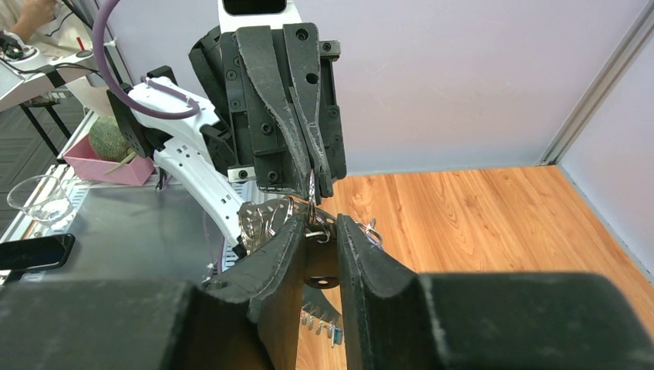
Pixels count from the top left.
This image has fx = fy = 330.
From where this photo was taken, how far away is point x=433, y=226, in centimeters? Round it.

roughly 73 cm

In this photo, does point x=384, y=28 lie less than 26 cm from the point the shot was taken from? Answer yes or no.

no

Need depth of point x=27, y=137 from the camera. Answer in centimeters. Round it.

roughly 216 cm

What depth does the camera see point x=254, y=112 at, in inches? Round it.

roughly 8 in

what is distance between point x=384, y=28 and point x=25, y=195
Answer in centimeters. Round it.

roughly 85 cm

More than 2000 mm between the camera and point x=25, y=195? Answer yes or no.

no

